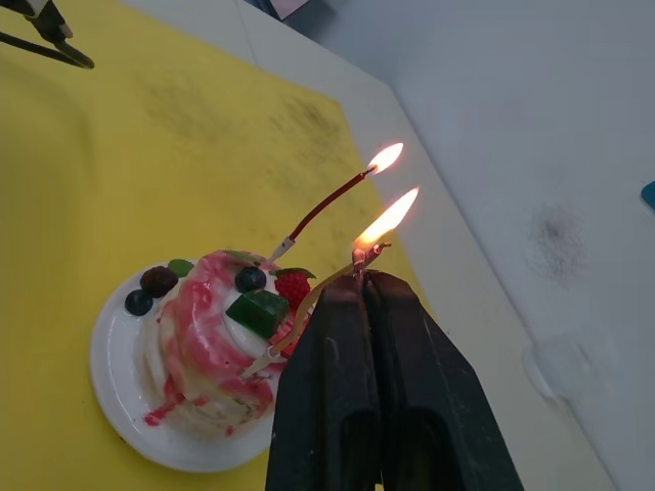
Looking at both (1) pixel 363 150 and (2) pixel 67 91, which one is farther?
(1) pixel 363 150

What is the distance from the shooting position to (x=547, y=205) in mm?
627

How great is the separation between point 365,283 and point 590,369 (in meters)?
0.561

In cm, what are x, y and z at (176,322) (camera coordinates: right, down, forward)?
(-6.8, 3.7, 18.3)

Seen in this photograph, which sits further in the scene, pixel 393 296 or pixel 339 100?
pixel 339 100

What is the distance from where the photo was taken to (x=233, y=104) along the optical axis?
0.417 metres

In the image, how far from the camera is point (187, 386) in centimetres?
17.7

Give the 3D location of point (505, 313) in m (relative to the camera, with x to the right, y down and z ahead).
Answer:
(0.268, 0.106, 0.595)

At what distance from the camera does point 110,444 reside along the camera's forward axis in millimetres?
186

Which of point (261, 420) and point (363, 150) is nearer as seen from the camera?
point (261, 420)

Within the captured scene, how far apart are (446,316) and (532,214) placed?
27.9cm

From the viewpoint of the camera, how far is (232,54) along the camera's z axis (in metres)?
0.478

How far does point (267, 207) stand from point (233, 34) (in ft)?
1.084

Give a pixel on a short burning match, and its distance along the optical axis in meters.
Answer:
(360, 259), 0.111 meters

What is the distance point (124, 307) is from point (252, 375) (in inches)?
3.48

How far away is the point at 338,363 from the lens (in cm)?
6.4

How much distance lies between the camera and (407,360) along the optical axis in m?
0.064

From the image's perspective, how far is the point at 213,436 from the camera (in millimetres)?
200
